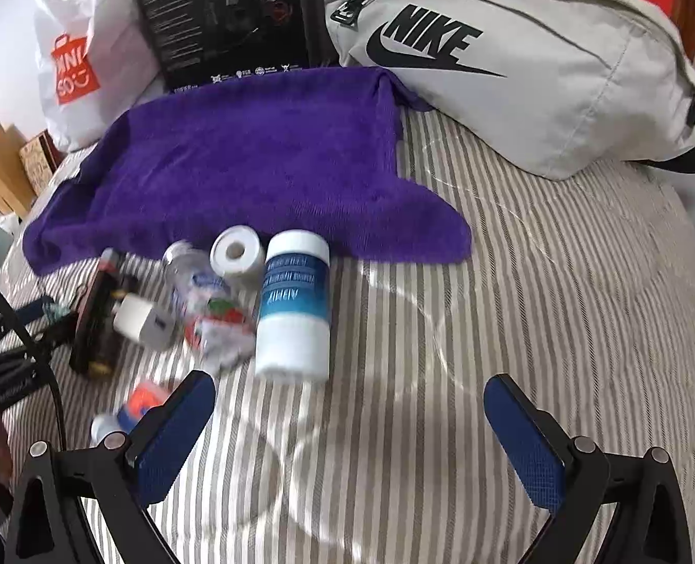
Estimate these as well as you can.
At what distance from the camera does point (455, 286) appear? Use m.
0.180 m
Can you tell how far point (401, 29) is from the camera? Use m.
0.212 m
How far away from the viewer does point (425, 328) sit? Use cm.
16.9 cm
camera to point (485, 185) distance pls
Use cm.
22.2 cm
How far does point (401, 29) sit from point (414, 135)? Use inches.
4.1 in
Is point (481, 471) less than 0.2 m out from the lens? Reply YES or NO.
YES
